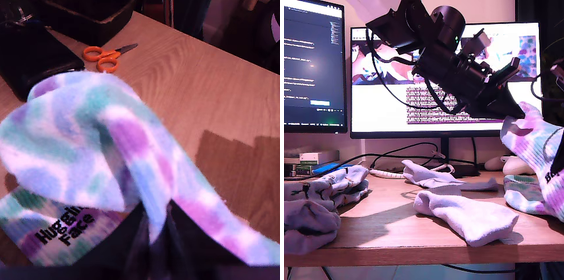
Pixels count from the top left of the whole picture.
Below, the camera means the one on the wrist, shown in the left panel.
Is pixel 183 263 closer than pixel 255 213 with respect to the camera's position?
Yes

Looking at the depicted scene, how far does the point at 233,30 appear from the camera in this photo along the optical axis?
1932 millimetres

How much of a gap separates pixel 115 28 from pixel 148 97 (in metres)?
0.134

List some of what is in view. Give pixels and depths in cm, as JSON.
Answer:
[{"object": "black case", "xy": [31, 55], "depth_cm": 35.5}]

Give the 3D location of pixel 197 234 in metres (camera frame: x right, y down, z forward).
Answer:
(0.018, 0.030, 0.095)

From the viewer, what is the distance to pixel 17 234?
0.772ft

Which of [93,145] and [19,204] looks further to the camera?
[19,204]

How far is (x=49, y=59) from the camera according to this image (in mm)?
358

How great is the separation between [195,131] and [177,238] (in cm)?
28.5

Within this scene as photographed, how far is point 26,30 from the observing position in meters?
0.382

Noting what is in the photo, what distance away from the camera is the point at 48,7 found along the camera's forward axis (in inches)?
16.34

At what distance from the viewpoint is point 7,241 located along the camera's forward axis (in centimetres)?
24.2

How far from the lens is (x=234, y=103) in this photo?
16.66 inches

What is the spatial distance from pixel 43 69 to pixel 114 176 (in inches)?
9.72

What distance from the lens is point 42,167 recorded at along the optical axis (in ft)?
0.474

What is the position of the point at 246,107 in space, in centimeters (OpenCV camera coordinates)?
(15.2, -4.6, 42.3)

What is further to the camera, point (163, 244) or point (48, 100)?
point (48, 100)

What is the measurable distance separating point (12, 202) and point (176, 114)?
0.220 m
